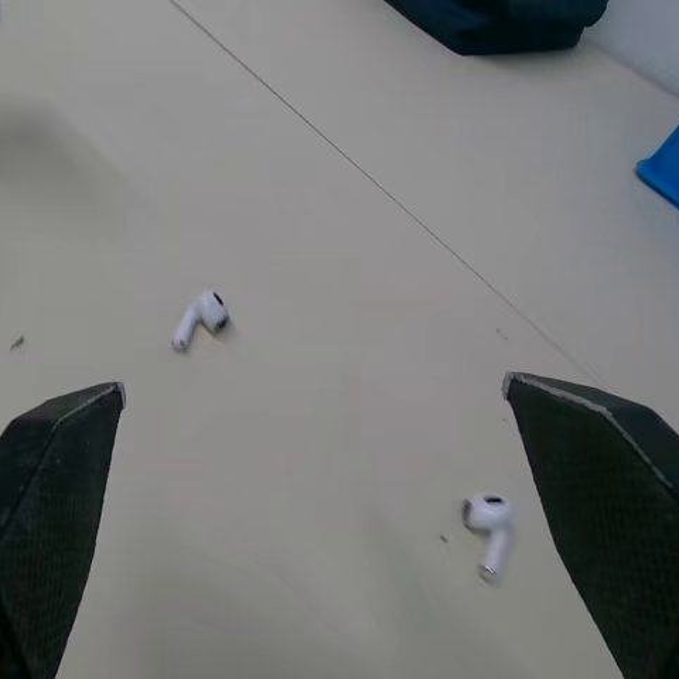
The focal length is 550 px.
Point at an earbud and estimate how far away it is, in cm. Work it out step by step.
Position in the image: (208, 310)
Edges: (175, 349), (223, 301)
Size in the image = sqrt((223 - 175)^2 + (349 - 301)^2) = 68 px
Physical size ≈ 2.9 cm
Depth = focal length * physical size / size in the image = 550 * 2.9 / 68 = 23.5 cm
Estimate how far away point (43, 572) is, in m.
0.066
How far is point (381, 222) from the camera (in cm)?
31.5
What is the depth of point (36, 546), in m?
0.065
